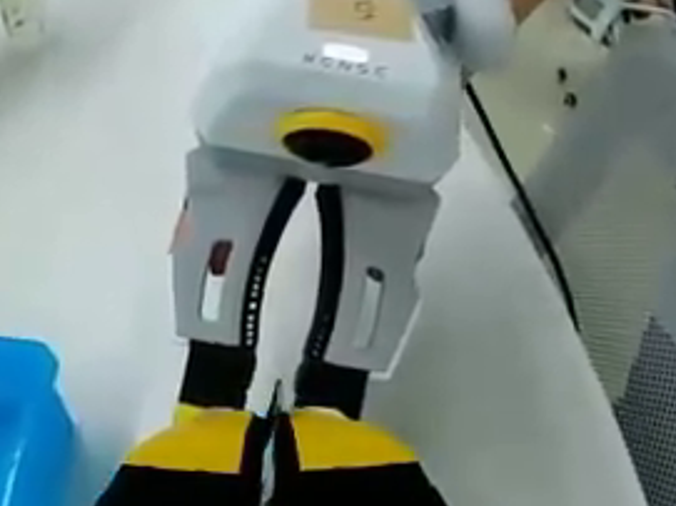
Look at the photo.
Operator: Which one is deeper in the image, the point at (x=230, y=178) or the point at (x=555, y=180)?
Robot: The point at (x=555, y=180)
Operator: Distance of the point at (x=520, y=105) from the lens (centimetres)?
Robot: 231.2 cm
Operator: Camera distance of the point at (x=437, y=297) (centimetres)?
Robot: 30.0 cm
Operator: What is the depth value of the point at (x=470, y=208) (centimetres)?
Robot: 36.6 cm
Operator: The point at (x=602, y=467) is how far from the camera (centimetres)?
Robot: 21.8 cm
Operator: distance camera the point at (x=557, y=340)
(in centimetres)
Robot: 27.8 cm
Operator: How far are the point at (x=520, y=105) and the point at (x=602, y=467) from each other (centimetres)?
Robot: 235.2 cm
